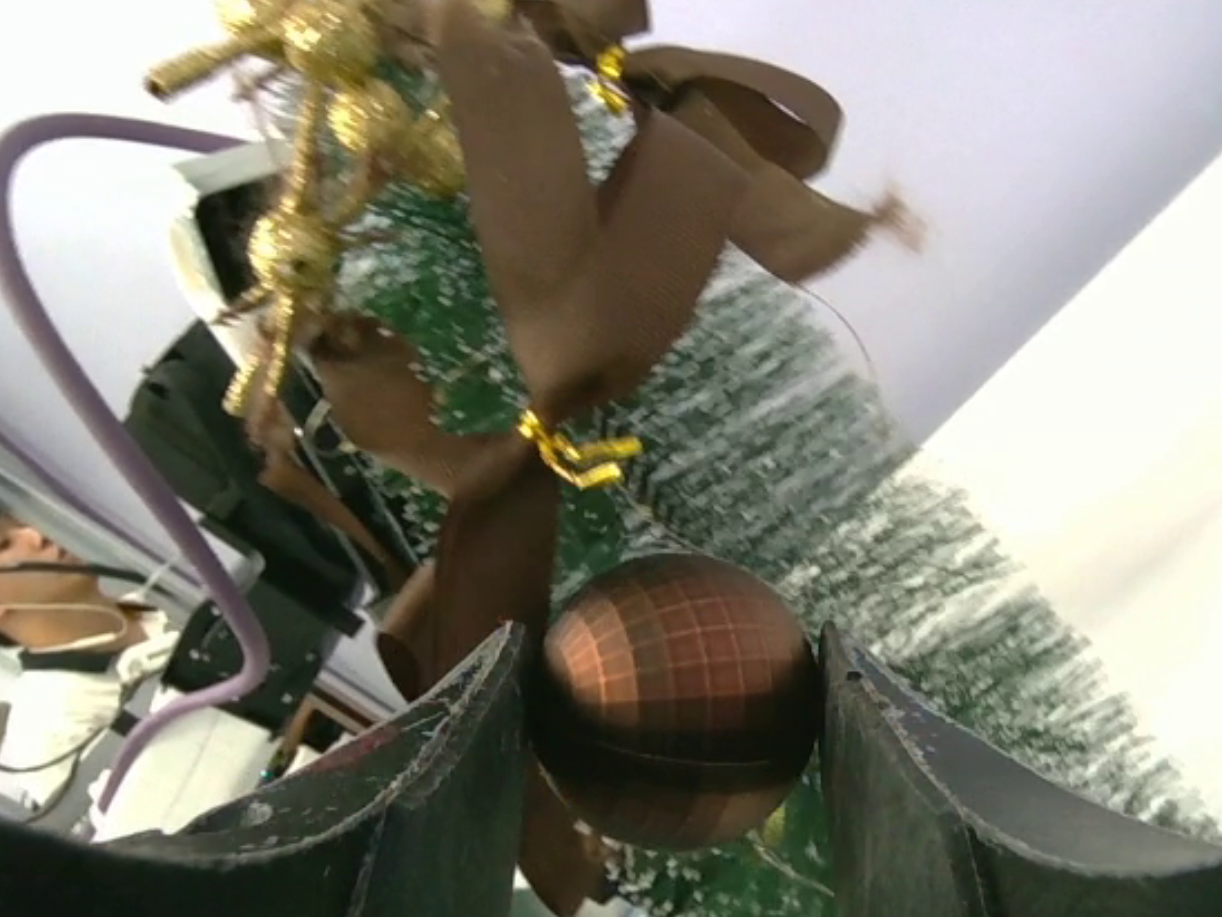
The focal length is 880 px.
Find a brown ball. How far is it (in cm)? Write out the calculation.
Location: (672, 668)
Edge pixels: (629, 842), (723, 562)
Size in pixels = √((723 − 629)² + (842 − 562)²) = 295 px
Real size ≈ 4.4 cm
Distance from the camera = focal length × real size ÷ size in pixels = 880 × 4.4 ÷ 295 = 13.1 cm
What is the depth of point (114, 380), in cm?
63.7
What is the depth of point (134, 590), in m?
0.684
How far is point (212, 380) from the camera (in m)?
0.319
